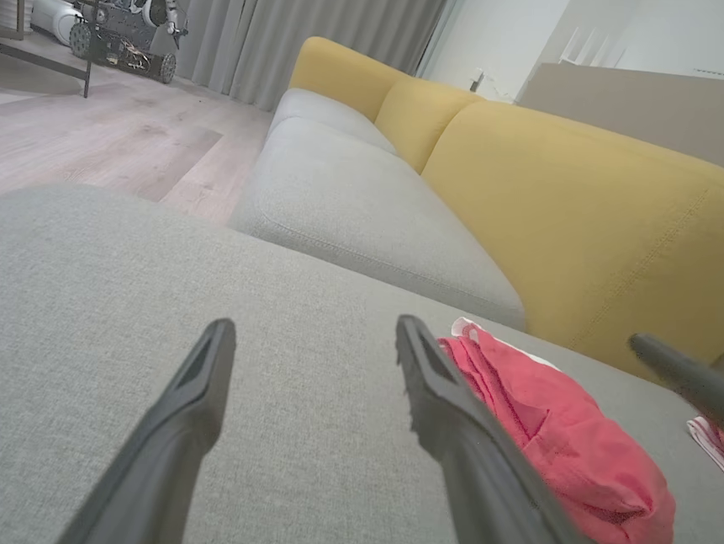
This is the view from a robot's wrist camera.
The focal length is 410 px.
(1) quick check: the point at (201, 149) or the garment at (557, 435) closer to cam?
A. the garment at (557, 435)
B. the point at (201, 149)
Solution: A
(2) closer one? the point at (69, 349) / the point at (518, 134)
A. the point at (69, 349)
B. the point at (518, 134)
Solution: A
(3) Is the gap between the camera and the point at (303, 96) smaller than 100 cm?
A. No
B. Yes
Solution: A
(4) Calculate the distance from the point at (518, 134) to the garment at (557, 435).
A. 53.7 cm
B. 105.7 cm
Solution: B
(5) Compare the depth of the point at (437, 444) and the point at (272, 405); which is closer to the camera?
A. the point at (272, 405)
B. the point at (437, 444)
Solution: B
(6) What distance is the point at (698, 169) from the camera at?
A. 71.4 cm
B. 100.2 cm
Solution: A
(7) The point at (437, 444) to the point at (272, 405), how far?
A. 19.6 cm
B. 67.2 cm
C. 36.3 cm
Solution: A
